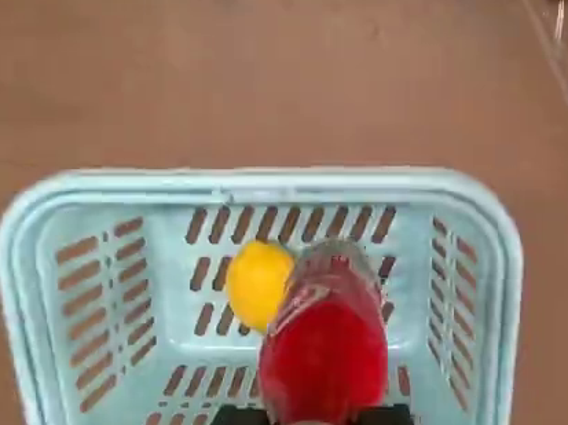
more distant of the yellow fruit at 257,282 / the blue basket at 248,182 = yellow fruit
more distant: the surface at 328,129 or the surface at 477,330 = surface at 328,129
depth of the surface at 18,92 (meters) = 0.508
camera range to the surface at 125,244 (meters) = 0.464
